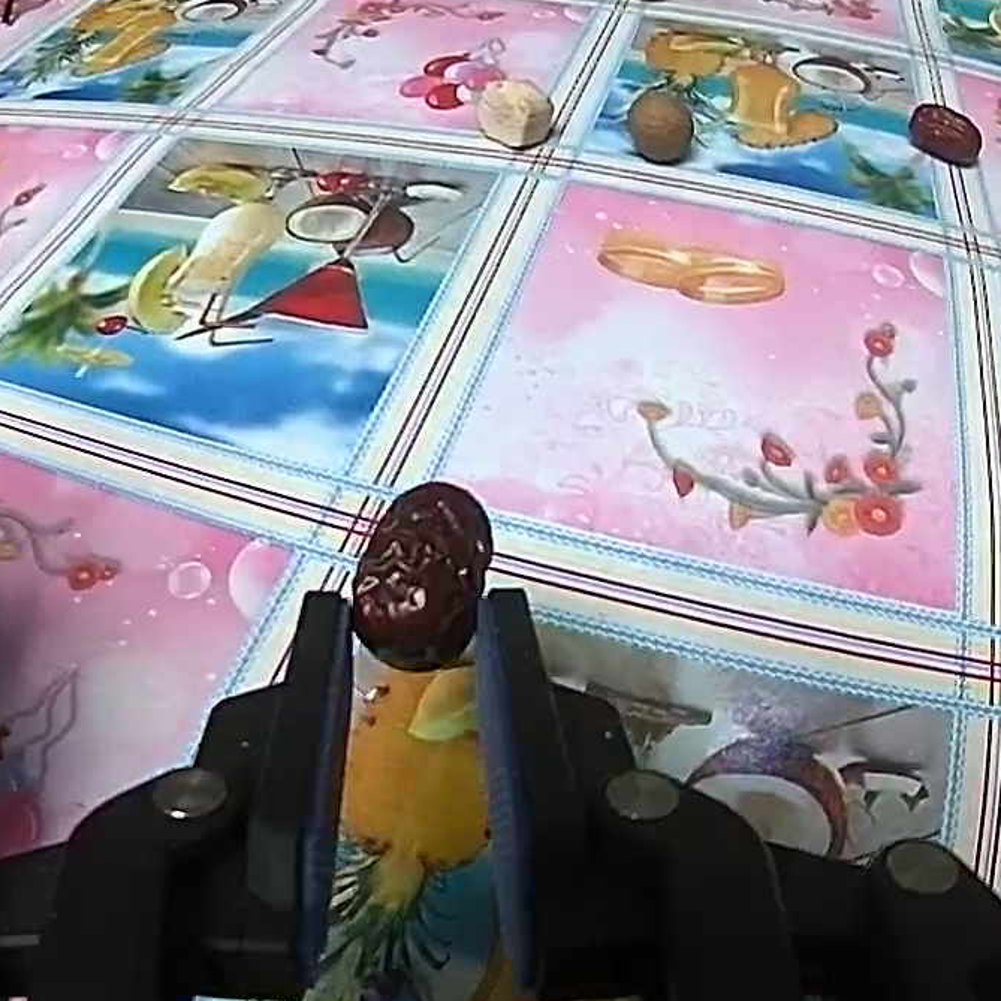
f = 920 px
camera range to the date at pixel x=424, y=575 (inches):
5
